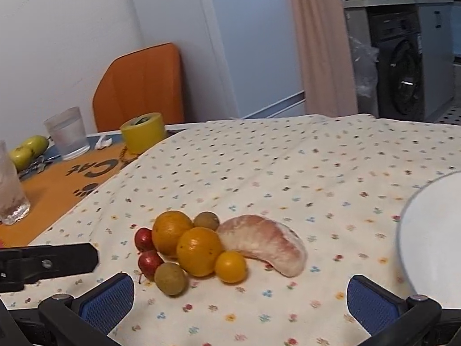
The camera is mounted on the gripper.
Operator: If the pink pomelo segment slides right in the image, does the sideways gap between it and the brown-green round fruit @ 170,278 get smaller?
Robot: no
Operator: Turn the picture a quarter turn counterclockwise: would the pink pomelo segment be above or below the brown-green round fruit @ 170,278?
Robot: above
